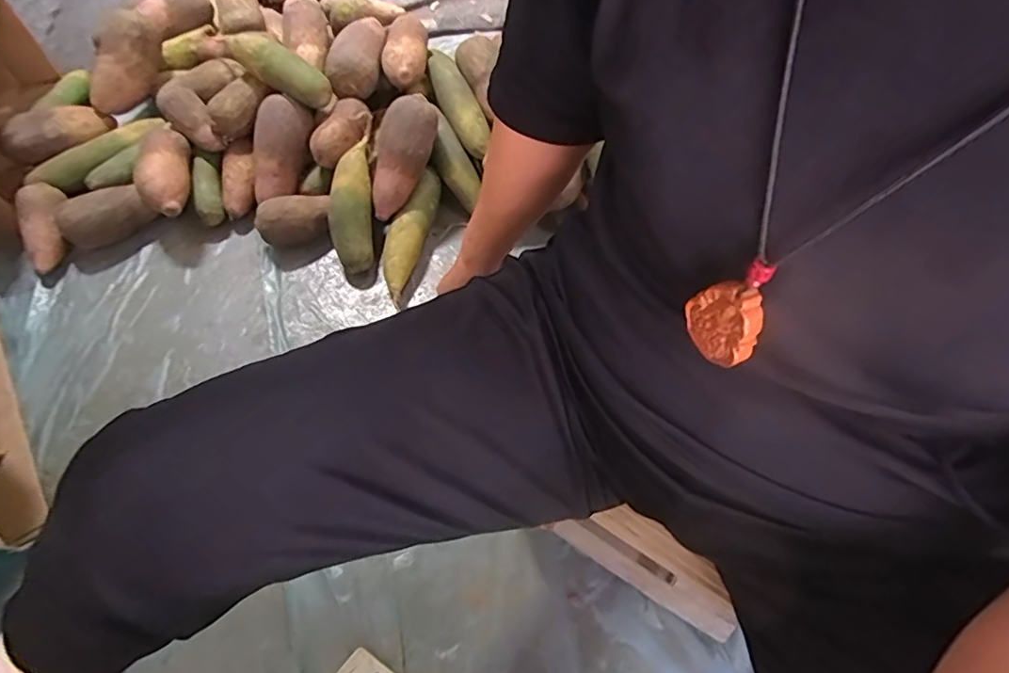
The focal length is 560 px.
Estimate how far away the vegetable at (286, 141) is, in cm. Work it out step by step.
Endpoints: (280, 94), (280, 196)
Actual size ≈ 15.1 cm
Size in the image = 196 − 94 = 102 px
Depth = focal length × actual size / size in the image = 560 × 15.1 / 102 = 82.9 cm
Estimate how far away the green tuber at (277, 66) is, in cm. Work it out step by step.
Endpoints: (226, 35), (327, 106)
Actual size ≈ 18.1 cm
Size in the image = √((327 − 226)² + (106 − 35)²) = 123 px
Depth = focal length × actual size / size in the image = 560 × 18.1 / 123 = 82.4 cm
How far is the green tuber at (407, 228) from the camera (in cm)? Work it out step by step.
Endpoints: (434, 170), (388, 294)
Actual size ≈ 19.2 cm
Size in the image = √((434 − 388)² + (294 − 170)²) = 132 px
Depth = focal length × actual size / size in the image = 560 × 19.2 / 132 = 81.5 cm
